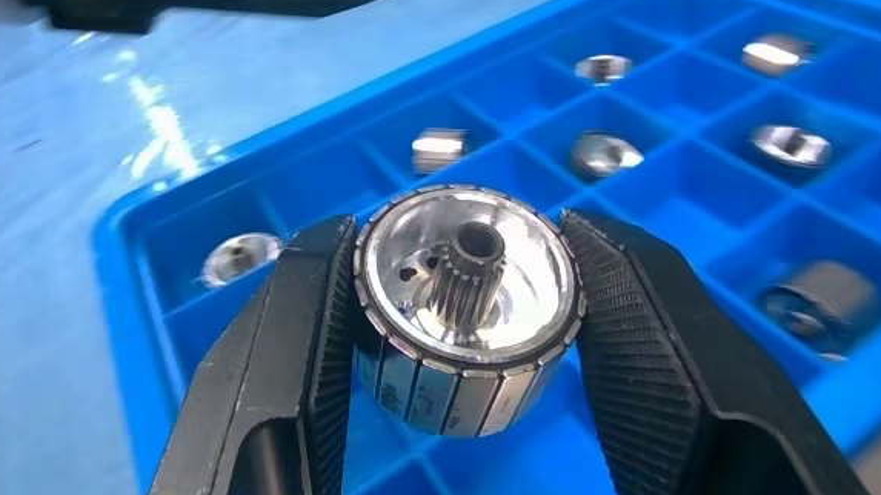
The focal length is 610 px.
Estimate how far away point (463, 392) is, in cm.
7.9
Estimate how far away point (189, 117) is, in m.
0.446
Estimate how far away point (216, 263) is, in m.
0.247
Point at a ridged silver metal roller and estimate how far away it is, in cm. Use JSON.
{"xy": [471, 298], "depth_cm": 8.1}
